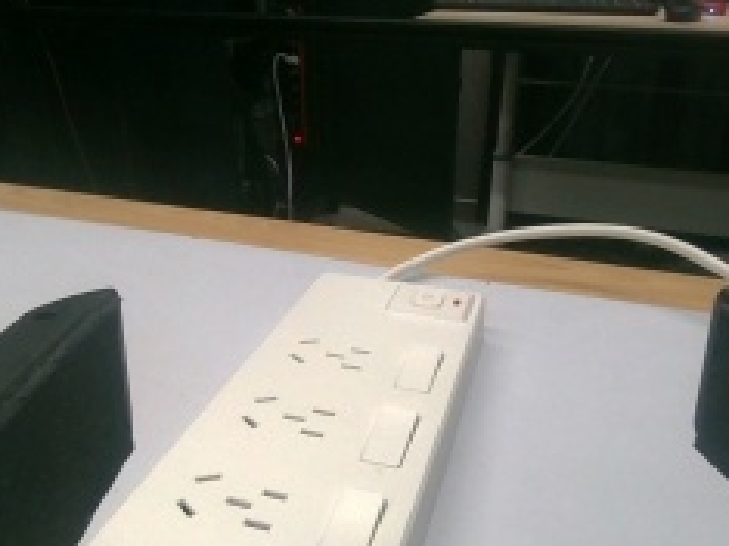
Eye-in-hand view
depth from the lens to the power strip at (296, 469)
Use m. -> Approximately 0.218 m.
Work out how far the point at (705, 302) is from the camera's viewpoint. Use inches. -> Approximately 15.9 in.
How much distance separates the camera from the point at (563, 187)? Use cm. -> Approximately 177.9 cm.
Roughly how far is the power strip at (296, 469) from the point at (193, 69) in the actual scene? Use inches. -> Approximately 61.0 in.
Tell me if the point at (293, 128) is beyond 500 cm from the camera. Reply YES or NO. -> NO.
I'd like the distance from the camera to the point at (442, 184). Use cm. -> Approximately 207.0 cm.
